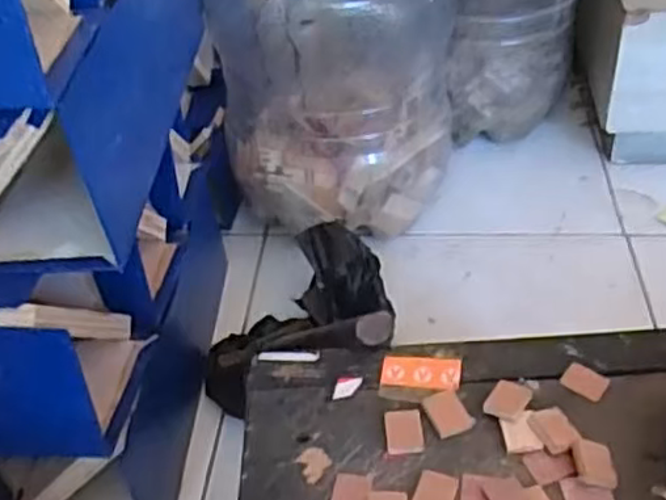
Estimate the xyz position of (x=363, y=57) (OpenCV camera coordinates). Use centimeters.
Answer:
(2.8, -17.0, 72.0)

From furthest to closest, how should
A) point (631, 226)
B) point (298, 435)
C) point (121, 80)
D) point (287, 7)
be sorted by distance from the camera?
point (631, 226)
point (287, 7)
point (121, 80)
point (298, 435)

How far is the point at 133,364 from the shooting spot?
60.1 cm

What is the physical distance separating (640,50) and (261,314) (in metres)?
0.493

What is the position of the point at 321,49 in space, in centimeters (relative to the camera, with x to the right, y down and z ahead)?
(-0.9, -17.5, 71.3)

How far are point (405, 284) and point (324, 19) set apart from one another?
0.277 m

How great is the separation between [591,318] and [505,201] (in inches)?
8.01

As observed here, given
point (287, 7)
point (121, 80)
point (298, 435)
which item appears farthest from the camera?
point (287, 7)

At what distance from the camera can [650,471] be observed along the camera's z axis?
409 millimetres

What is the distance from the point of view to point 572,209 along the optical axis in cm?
92.3

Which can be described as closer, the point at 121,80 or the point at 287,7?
the point at 121,80

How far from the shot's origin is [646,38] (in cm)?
85.4

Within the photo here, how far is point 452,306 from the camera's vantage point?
0.809 metres

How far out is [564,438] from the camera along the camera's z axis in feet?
1.371

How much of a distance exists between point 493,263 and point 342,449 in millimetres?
465

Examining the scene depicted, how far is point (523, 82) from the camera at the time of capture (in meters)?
0.951

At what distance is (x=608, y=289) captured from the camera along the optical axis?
2.673 feet

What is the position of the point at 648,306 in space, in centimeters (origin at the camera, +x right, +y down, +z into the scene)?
(31.2, 5.6, 78.6)

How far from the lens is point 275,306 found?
826mm

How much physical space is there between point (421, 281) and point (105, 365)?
0.350 m

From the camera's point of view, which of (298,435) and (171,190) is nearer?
(298,435)

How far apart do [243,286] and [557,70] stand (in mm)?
454

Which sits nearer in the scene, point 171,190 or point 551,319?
point 171,190
